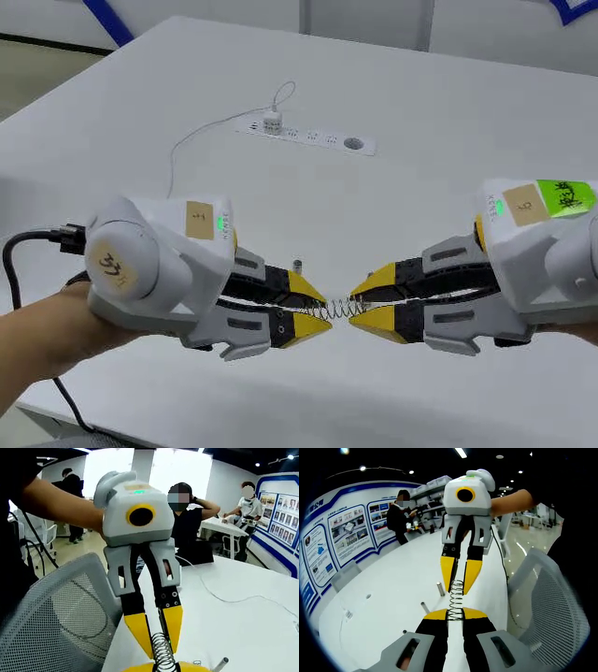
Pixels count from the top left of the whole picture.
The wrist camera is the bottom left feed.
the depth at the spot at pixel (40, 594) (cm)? 21 cm
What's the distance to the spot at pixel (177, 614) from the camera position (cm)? 15 cm
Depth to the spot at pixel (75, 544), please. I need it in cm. 297 cm
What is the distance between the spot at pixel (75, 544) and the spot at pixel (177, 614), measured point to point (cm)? 326 cm
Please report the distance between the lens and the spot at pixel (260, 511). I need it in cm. 200 cm
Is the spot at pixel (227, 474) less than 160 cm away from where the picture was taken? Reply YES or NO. NO
